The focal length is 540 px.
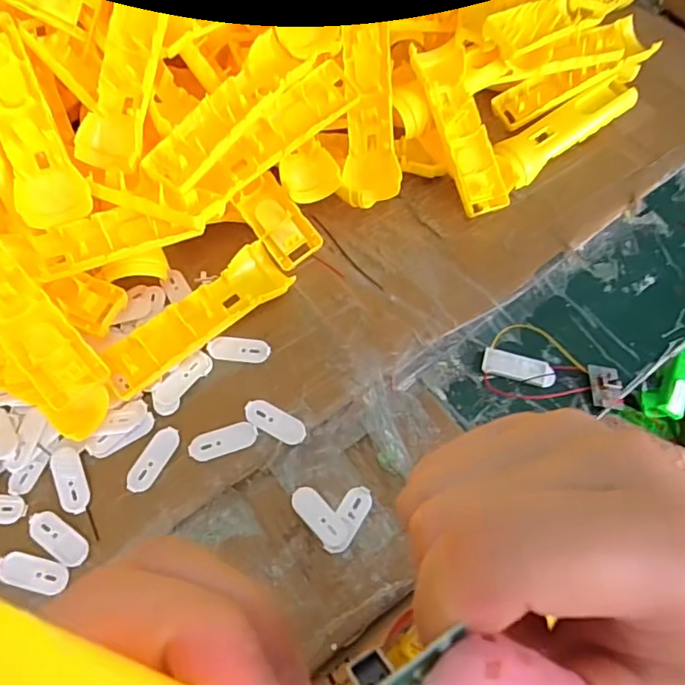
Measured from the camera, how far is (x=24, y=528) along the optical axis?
0.38 m

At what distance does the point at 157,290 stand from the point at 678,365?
0.86 m

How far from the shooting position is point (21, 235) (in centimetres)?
40.6

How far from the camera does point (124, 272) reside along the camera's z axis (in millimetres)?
447

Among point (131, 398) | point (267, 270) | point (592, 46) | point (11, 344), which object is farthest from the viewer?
point (592, 46)

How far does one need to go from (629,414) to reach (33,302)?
2.941 feet

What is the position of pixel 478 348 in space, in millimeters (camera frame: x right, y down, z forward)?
(115, 5, 460)

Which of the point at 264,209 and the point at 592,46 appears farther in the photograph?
the point at 592,46

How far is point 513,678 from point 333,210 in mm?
465

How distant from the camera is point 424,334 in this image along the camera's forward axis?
45.8 centimetres

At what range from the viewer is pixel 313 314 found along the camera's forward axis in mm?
454

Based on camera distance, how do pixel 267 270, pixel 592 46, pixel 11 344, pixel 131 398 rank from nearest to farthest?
pixel 11 344
pixel 131 398
pixel 267 270
pixel 592 46

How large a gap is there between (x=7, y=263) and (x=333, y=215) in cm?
27.0

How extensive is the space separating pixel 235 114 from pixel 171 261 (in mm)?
137

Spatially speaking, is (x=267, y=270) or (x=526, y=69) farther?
(x=526, y=69)

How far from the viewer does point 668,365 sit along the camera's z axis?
92.4 centimetres

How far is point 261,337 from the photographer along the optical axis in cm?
44.5

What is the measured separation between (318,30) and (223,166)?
5.67 inches

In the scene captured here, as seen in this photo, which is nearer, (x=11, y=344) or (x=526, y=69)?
(x=11, y=344)

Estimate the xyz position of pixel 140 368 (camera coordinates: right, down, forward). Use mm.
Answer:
(-153, 20, 413)

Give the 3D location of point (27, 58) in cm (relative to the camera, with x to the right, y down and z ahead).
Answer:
(-23.9, -21.6, 41.4)

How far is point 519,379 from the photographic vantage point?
444 mm

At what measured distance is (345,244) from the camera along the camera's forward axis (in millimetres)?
496
